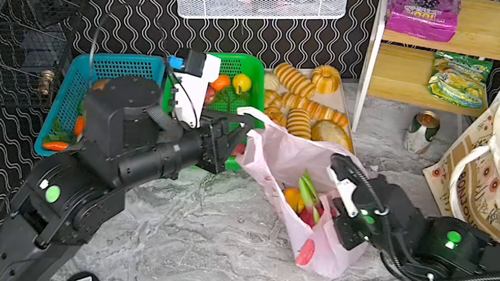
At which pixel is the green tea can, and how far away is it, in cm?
(424, 126), 98.8 cm
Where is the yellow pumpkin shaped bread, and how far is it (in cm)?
(326, 79), 117.3 cm
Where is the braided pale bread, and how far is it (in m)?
(273, 100), 1.131 m
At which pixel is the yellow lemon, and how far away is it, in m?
(241, 83), 1.160 m
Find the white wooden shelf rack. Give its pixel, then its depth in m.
(492, 30), 0.871 m
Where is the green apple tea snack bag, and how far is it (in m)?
(460, 79), 0.975 m
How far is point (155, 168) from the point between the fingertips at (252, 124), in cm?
16.4
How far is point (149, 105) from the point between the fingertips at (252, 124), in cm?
20.3
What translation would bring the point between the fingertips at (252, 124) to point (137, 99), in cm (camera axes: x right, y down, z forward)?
-11.2, -2.4, -17.2
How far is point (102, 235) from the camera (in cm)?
92.6
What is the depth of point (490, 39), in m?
0.855
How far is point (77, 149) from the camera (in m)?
0.432
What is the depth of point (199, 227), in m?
0.937
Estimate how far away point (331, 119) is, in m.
1.109
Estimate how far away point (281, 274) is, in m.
0.870
